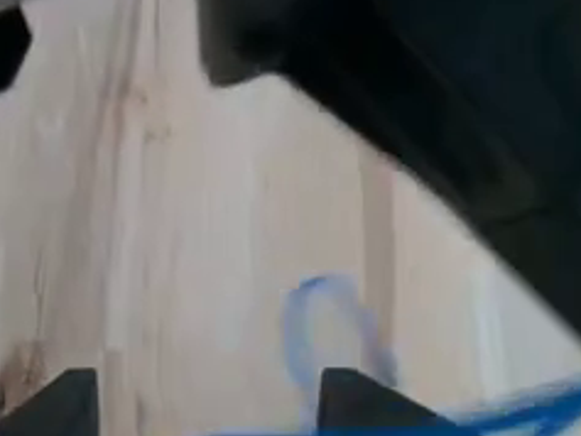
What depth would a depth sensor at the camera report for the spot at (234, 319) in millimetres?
About 278 millimetres.
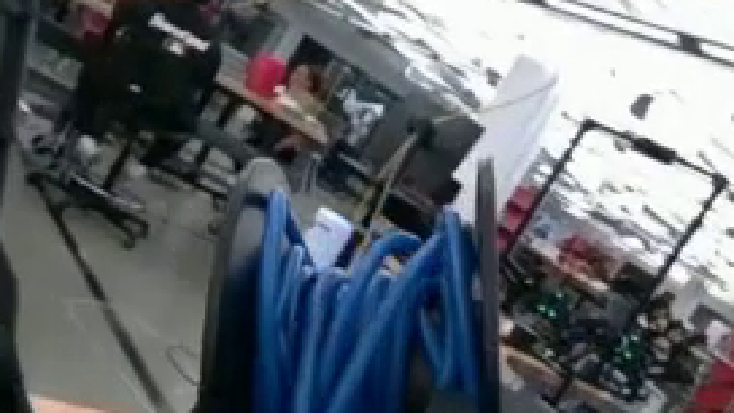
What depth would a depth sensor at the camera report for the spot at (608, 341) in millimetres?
About 3489 millimetres.
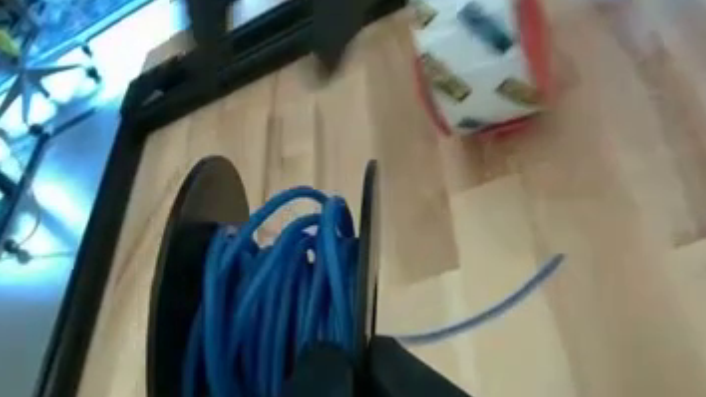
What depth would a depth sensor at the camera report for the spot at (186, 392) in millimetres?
About 117 millimetres.
